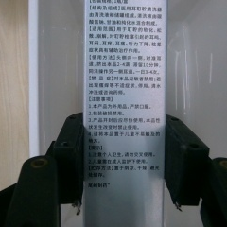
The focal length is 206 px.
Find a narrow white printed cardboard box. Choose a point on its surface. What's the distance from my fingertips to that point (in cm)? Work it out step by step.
Where the fingertips would meet: at (117, 125), depth ≈ 11.2 cm
Narrow white printed cardboard box: at (123, 85), depth ≈ 9.1 cm
Ahead = object depth - fingertip depth = 9.1 - 11.2 = -2.1 cm
Right of the fingertips ≈ 0.1 cm
Down from the fingertips ≈ -1.9 cm
Straight-line distance = √(ahead² + right² + down²) = √((-2.1)² + 0.1² + (-1.9)²) = 2.8 cm
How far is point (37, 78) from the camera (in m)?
0.153
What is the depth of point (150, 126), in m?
0.091
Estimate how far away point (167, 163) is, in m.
0.088
